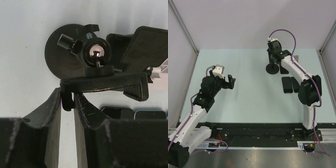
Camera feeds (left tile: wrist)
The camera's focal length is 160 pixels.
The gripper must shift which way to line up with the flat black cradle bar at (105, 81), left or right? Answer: right
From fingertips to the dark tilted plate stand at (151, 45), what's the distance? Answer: 0.142 m
